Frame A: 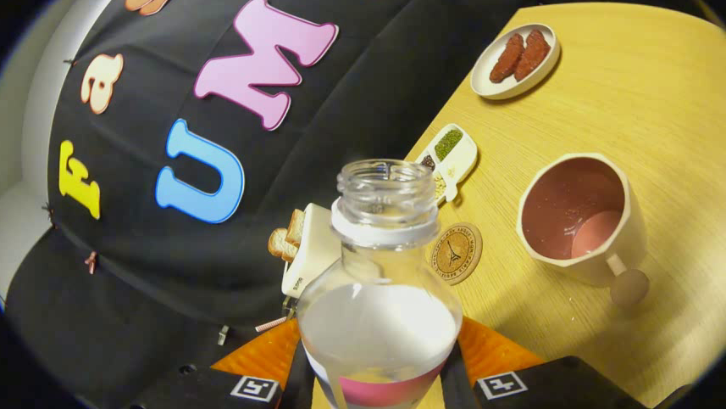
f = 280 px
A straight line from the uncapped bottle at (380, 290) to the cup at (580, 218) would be 21.5 cm long.
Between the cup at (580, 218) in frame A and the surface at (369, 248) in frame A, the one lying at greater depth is the cup at (580, 218) in frame A.
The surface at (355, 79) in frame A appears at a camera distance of 63.2 cm.
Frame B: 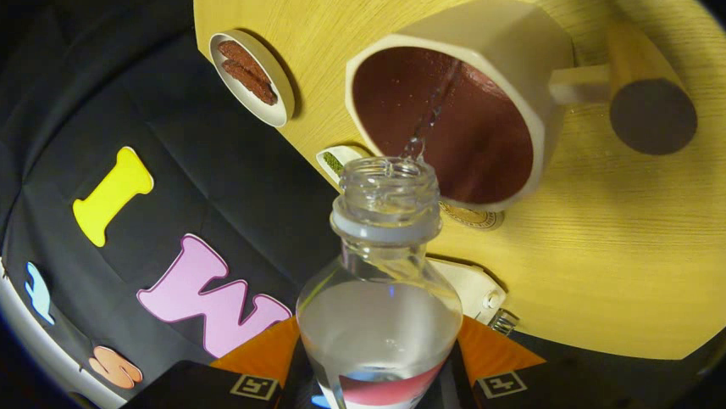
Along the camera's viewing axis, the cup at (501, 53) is 5.7 cm out.
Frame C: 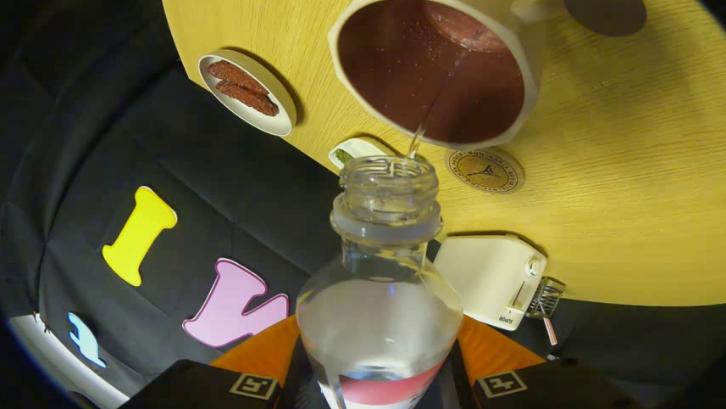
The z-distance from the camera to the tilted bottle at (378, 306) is 8.3 cm.
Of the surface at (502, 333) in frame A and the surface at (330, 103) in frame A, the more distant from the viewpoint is the surface at (330, 103) in frame A.
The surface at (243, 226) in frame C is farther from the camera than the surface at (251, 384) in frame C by 57.9 cm.
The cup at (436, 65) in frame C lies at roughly 14.0 cm from the camera.
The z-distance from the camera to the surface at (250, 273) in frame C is 63.1 cm.
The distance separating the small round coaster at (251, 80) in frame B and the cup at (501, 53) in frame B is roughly 41.8 cm.
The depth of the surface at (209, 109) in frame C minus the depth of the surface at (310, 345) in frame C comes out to 57.4 cm.
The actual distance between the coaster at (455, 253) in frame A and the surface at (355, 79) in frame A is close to 53.7 cm.
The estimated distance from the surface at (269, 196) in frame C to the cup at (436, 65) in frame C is 59.5 cm.
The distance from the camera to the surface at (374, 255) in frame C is 8.5 cm.
